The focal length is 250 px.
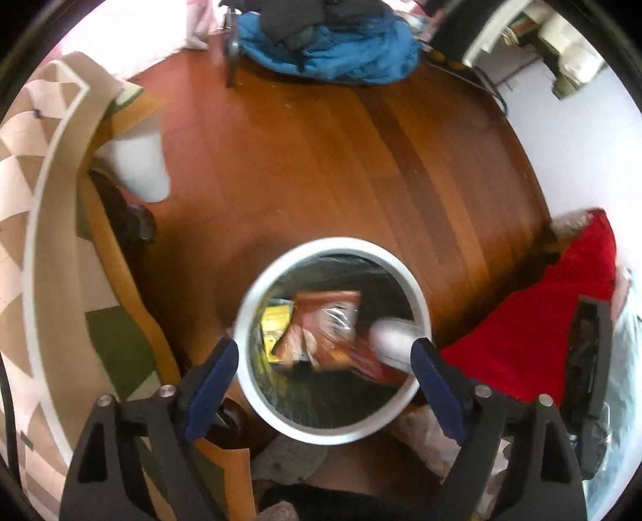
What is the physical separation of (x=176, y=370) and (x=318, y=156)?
1.826 ft

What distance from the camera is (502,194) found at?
2.851ft

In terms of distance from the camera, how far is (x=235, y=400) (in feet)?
1.498

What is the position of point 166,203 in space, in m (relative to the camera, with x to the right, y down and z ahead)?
(-0.344, -0.152, 0.448)

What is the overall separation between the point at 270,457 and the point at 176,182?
0.634 m

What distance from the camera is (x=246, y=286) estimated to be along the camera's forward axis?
0.493 m

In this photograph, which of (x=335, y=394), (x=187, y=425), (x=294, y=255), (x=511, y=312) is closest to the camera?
(x=187, y=425)

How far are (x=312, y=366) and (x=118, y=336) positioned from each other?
34.2 cm

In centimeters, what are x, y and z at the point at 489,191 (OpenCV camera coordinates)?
(70.2, -34.0, 82.3)

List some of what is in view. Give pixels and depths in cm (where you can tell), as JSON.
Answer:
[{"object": "pale blurred scrap", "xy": [391, 341]}, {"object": "bin", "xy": [321, 435], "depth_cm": 24.2}, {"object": "floor", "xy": [321, 160], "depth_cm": 57.9}, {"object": "orange wrapper", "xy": [321, 329]}, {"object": "yellow packet", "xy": [275, 321], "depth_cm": 42.9}]

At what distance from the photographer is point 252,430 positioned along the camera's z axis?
1.507 ft

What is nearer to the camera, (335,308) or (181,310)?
(335,308)

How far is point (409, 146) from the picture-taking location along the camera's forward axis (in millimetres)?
687

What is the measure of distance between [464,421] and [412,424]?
38.1cm

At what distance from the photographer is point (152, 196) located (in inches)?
15.54

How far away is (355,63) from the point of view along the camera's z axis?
49.5 cm

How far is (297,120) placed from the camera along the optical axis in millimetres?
569

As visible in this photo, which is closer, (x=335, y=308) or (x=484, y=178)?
(x=335, y=308)
